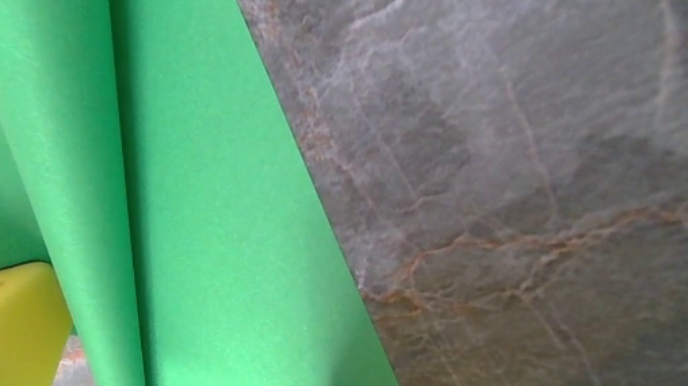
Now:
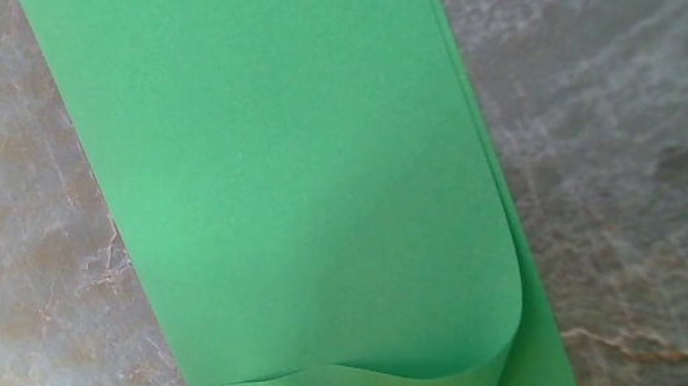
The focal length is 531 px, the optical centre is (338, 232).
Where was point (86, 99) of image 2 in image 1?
out of view
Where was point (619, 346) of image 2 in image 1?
out of view
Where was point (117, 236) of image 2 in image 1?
out of view
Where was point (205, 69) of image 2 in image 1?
out of view
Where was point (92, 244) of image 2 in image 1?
out of view
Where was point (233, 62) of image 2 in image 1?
out of view
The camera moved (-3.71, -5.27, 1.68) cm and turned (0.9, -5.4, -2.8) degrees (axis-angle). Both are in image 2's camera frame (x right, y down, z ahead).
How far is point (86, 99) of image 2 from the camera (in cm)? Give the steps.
Same point in image 1: out of view, so can't triangulate
Estimated depth ≈ 12.3 cm
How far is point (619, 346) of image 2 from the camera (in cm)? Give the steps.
Same point in image 1: out of view, so can't triangulate
Estimated depth ≈ 5.5 cm
